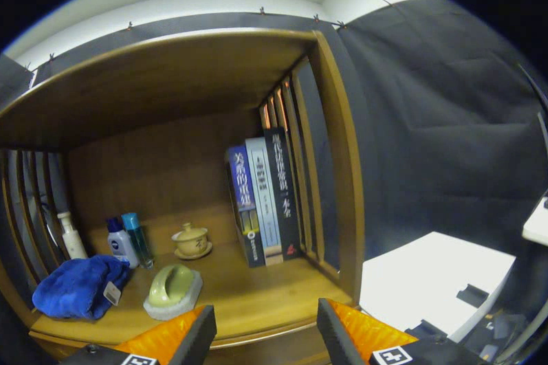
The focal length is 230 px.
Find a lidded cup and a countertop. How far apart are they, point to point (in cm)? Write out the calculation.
Lidded cup: at (191, 240), depth ~ 47.8 cm
Countertop: at (256, 290), depth ~ 33.9 cm
Gap in the image plane ~ 16.4 cm
Depth gap = 47.8 - 33.9 = 13.9 cm
Straight-line distance = sqrt(gap in the image plane**2 + depth gap**2) = sqrt(16.4**2 + 13.9**2) = 21.5 cm
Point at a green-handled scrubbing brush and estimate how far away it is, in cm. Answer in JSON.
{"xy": [172, 290], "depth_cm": 30.2}
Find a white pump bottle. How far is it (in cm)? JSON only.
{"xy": [72, 235], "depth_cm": 39.5}
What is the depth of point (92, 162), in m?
0.469
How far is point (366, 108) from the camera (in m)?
0.966
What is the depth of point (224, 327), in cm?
25.5
